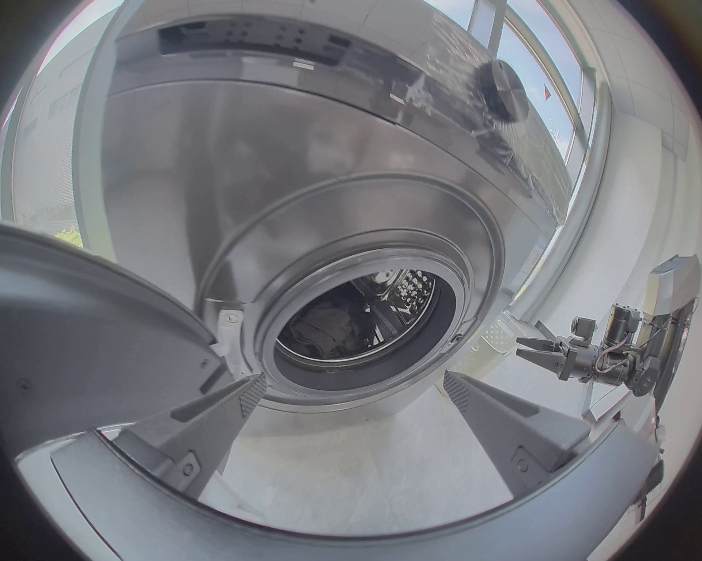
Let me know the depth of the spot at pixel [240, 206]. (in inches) 4.3 inches
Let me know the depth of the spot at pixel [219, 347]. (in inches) 5.9 inches
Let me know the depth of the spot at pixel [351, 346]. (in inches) 16.6 inches
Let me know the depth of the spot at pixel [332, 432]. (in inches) 19.9 inches
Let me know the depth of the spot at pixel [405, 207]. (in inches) 5.8 inches
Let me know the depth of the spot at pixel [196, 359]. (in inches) 4.2 inches
